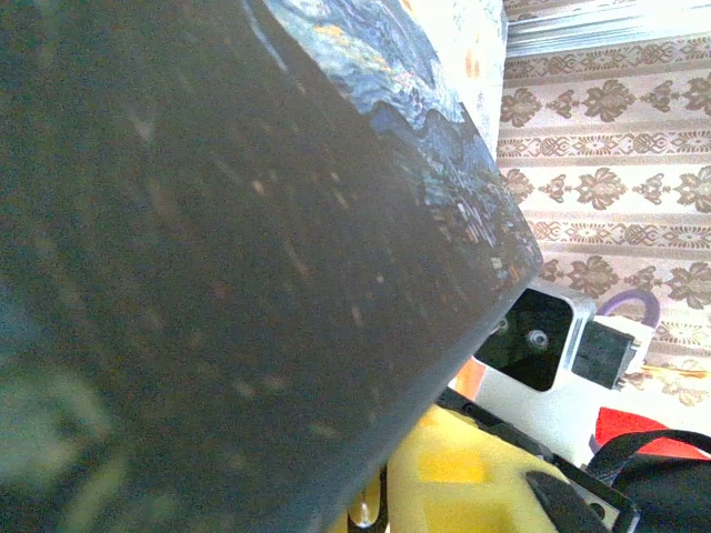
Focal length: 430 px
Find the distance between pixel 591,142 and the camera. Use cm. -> 69.6 cm
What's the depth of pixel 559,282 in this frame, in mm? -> 707 mm
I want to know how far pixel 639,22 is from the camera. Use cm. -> 65.7 cm
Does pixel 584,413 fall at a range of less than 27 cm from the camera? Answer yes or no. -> Yes
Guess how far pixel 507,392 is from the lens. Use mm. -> 197 mm
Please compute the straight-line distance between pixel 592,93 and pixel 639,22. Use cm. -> 11.2 cm
